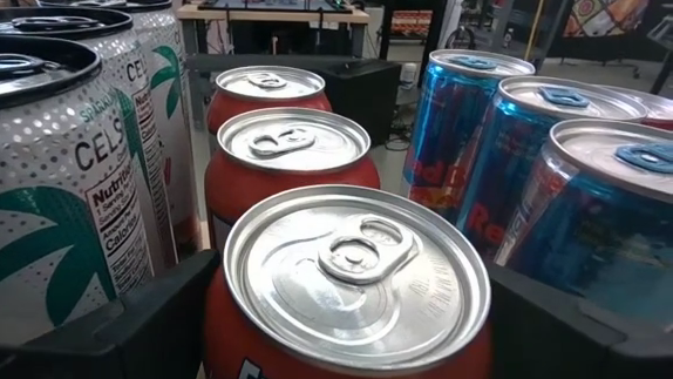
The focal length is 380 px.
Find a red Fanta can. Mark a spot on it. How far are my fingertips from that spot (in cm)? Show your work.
Where the fingertips would meet: pixel (336, 267), depth ≈ 11.0 cm
Red Fanta can: pixel (351, 297), depth ≈ 7.4 cm
Forward = object depth - fingertip depth = 7.4 - 11.0 = -3.6 cm
Right of the fingertips ≈ 0.0 cm
Down from the fingertips ≈ 0.0 cm
Straight-line distance = √(forward² + right² + down²) = √((-3.6)² + 0.0² + 0.0²) = 3.6 cm
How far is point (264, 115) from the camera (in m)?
0.154
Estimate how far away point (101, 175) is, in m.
0.079
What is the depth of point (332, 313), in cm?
7.1
